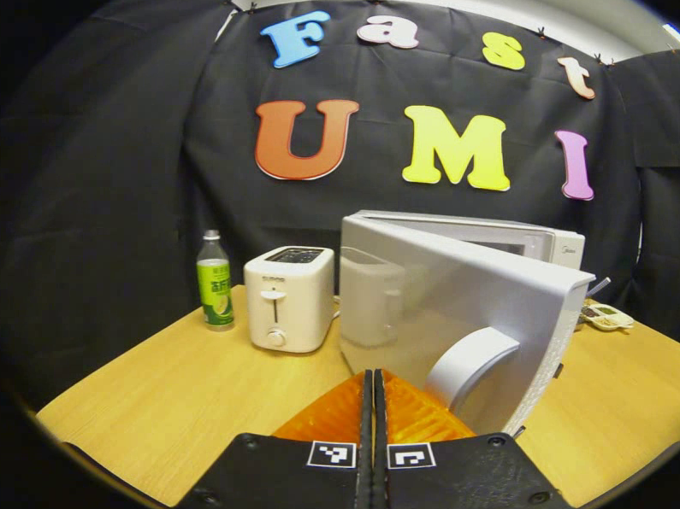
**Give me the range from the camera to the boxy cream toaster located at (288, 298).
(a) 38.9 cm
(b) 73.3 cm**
a

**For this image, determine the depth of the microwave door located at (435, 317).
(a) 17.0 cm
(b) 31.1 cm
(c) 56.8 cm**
a

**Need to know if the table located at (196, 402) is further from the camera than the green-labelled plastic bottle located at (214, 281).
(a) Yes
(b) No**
b

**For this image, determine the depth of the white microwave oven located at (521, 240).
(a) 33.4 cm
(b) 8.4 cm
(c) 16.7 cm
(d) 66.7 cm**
a

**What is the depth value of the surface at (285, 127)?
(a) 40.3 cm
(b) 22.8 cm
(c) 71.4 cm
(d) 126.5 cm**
c

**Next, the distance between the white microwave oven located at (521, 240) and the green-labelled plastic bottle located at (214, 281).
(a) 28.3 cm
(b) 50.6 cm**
b

